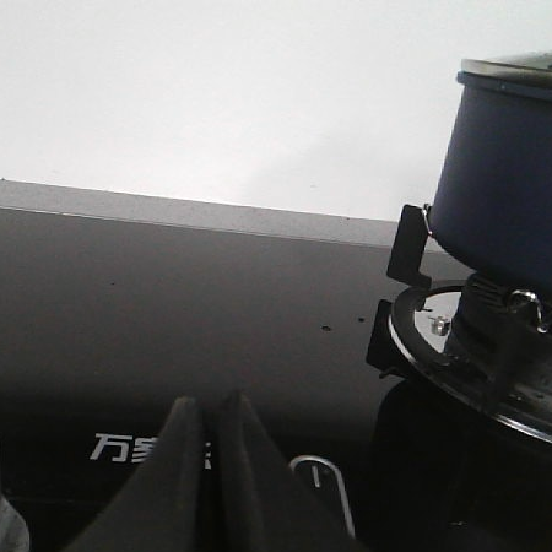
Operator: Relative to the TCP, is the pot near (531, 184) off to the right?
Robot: yes
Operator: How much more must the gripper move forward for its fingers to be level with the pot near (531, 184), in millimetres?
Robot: 152 mm
